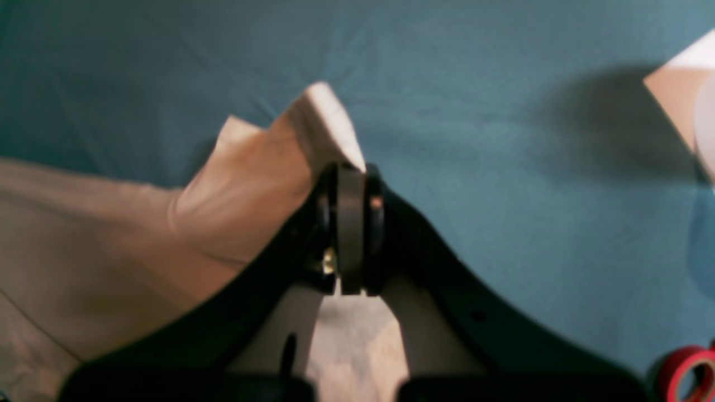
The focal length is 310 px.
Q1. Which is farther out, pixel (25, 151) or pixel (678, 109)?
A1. pixel (25, 151)

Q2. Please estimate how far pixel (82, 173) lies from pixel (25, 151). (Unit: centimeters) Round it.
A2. 7 cm

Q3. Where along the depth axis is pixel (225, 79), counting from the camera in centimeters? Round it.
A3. 24 cm

